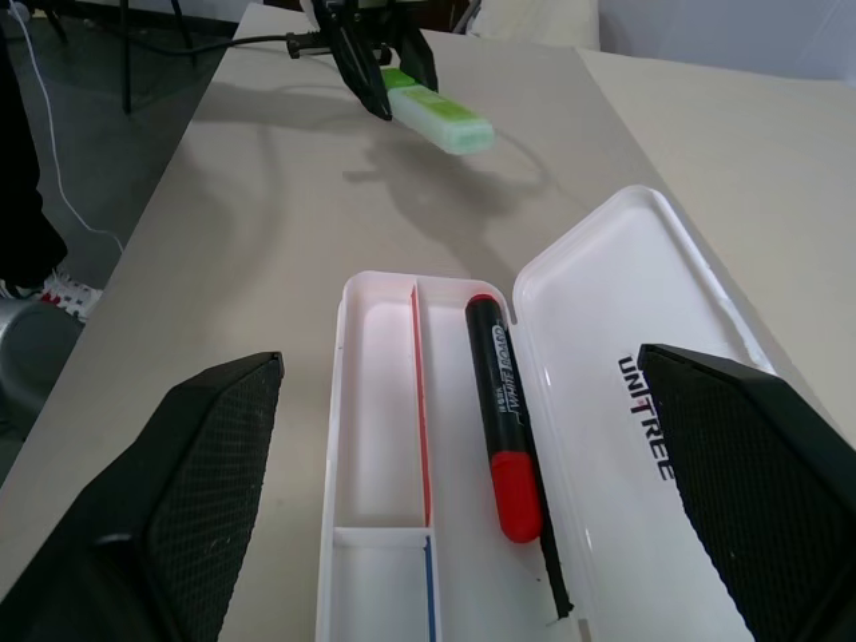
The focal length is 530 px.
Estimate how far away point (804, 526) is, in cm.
6.1
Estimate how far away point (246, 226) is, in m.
0.316
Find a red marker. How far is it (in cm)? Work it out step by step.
Location: (504, 416)
Endpoints: (483, 421), (526, 415)
Span in pixels = sqrt((526 - 483)^2 + (421 - 415)^2) = 43 px
Real span ≈ 1.9 cm
Depth = focal length * real span / span in pixels = 530 * 1.9 / 43 = 23.4 cm
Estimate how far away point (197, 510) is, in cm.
6.4
